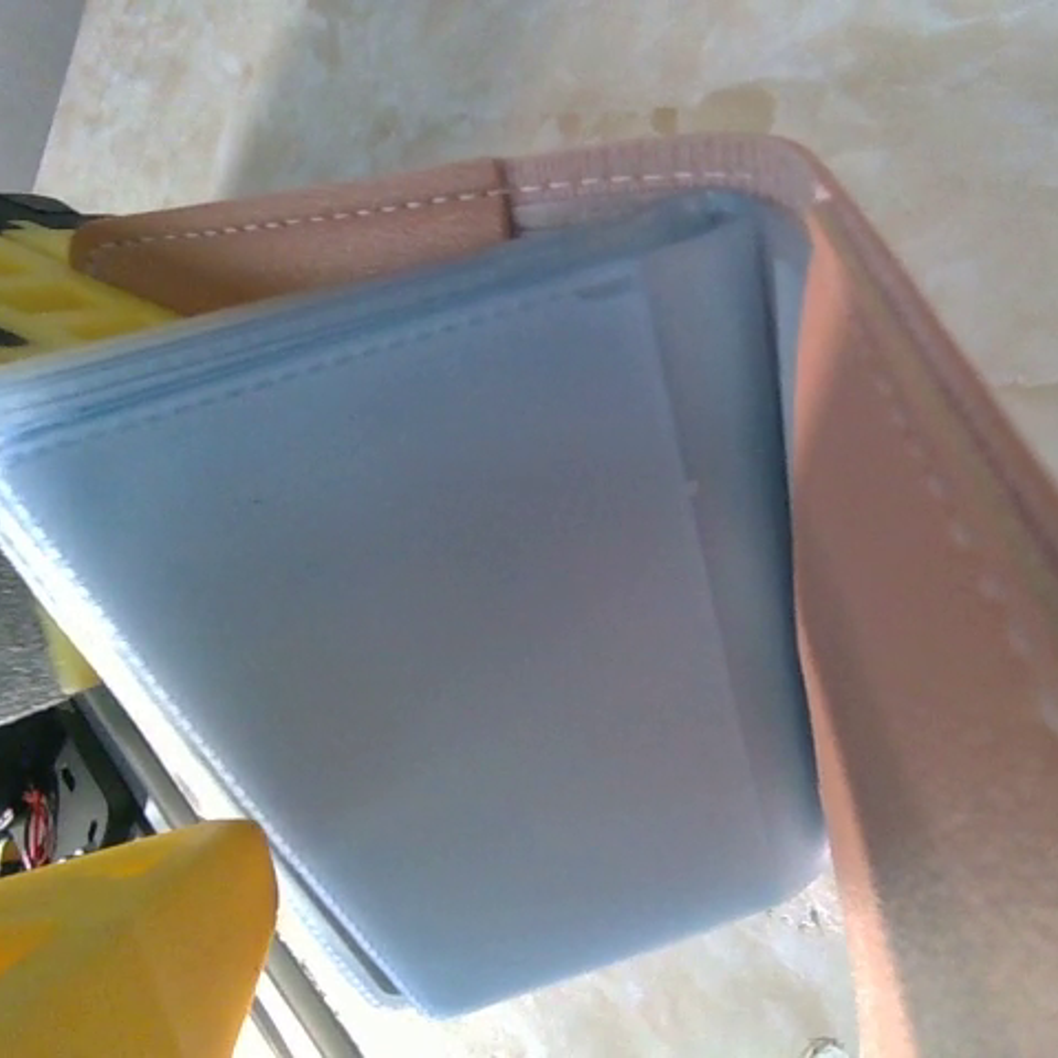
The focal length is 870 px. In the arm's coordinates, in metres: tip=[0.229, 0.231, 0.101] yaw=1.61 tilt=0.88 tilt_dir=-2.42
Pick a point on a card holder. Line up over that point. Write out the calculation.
Card holder: pixel (437, 640)
Where the gripper would land: (729, 849)
Error right in the picture ≈ -0.010 m
Error up in the picture ≈ 0.023 m
Picture right, in the arm's axes = (cos(yaw), sin(yaw)) = (cos(1.61), sin(1.61)) = (-0.039, 0.999)
Picture up, in the arm's axes = (-sin(yaw), cos(yaw)) = (-0.999, -0.039)
Move = error right × picture right + error up × picture up = -0.010 × (-0.039, 0.999) + 0.023 × (-0.999, -0.039) = (-0.023, -0.011) m
Goal = tip + move = (0.229, 0.231) + (-0.023, -0.011) = (0.206, 0.220) m
Distance to move = √((-0.023)² + (-0.011)²) = 0.025 m
Lined up already (within 0.02 m)? 0.025 ≥ 0.02, so no
